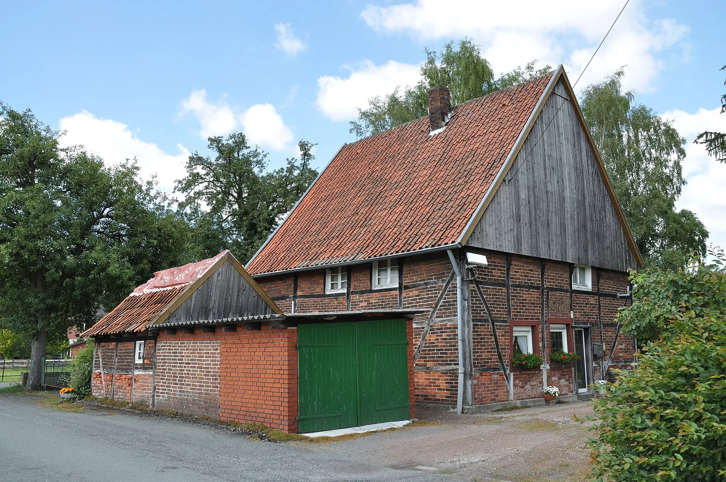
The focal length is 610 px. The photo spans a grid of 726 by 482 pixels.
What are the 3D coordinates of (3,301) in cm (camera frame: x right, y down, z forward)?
(-1430, 242, 2416)

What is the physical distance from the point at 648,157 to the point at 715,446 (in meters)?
27.5

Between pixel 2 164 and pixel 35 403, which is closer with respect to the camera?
pixel 35 403

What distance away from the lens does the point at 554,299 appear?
624 inches

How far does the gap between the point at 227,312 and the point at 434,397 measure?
6.16 meters

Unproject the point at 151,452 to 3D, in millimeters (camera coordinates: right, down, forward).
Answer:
(-3108, 3103, 8930)

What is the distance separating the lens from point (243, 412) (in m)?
11.2

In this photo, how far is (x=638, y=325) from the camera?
9602 millimetres

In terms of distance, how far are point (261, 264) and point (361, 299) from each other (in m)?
4.24

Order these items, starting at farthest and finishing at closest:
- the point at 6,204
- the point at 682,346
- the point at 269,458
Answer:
the point at 6,204, the point at 269,458, the point at 682,346

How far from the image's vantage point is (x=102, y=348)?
1745 centimetres

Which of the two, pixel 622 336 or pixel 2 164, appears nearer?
pixel 622 336

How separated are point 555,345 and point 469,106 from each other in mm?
7366

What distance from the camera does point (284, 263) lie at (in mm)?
17438

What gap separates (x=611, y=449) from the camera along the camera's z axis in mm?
4824

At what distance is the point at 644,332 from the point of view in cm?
1263

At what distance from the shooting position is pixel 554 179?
16406mm

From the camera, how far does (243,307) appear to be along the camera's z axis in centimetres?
1673

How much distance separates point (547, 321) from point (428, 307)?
3.62 meters

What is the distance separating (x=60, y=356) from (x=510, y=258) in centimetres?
3372

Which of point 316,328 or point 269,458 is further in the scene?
point 316,328

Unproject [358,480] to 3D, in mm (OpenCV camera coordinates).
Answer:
(-51, 2769, 7035)

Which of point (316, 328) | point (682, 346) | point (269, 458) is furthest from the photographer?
point (316, 328)
